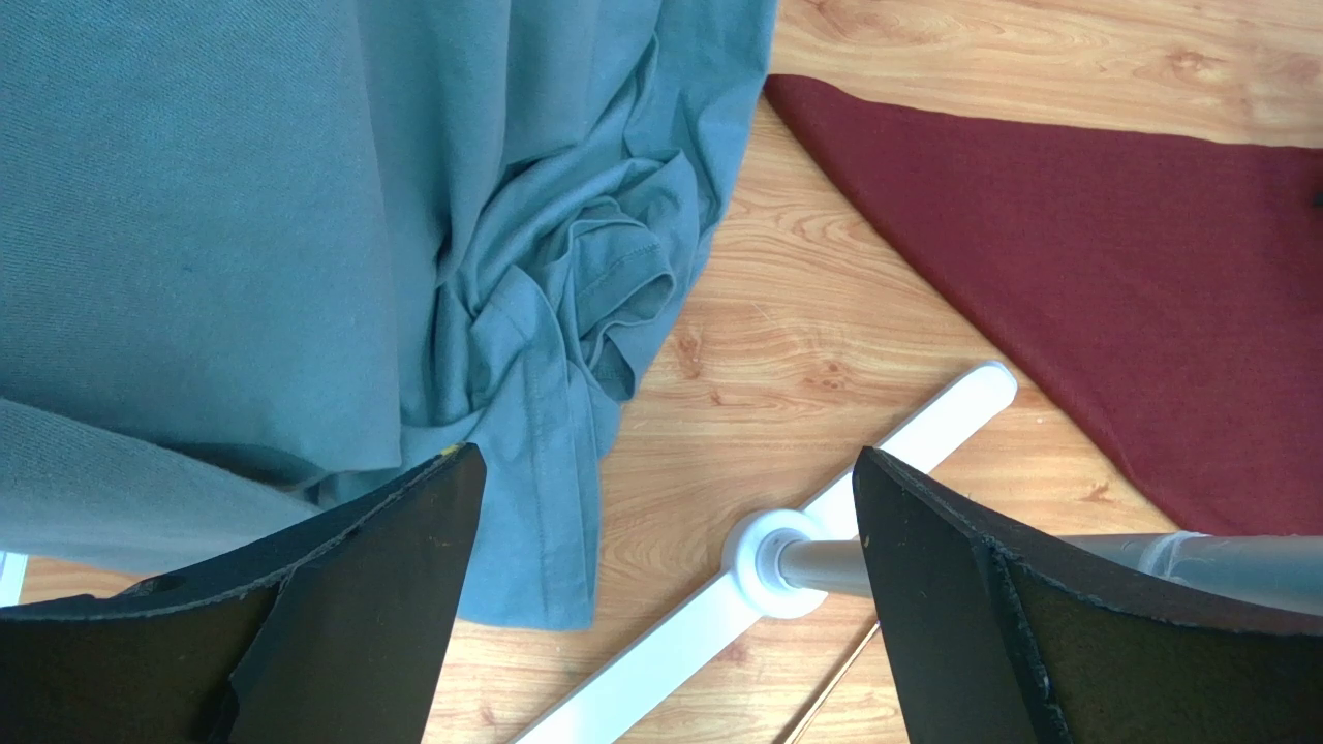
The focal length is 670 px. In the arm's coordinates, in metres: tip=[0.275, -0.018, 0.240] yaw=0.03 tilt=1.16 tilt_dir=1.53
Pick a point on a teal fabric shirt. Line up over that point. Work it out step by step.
Teal fabric shirt: at (360, 205)
Where the gripper would land: (597, 524)
Gap right in the picture ≈ -0.079 m
Gap up in the picture ≈ 0.069 m
Picture right, in the arm's axes = (cos(yaw), sin(yaw)) = (cos(0.03), sin(0.03)) = (1.000, 0.030)
Picture up, in the arm's axes = (-sin(yaw), cos(yaw)) = (-0.030, 1.000)
Move = gap right · picture right + gap up · picture up = -0.079 · (1.000, 0.030) + 0.069 · (-0.030, 1.000) = (-0.081, 0.067) m
New position = tip + move = (0.275, -0.018) + (-0.081, 0.067) = (0.194, 0.049) m
Length of the move = √((-0.081)² + 0.067²) = 0.105 m
Already lined up (within 0.02 m)? 0.105 ≥ 0.02, so no
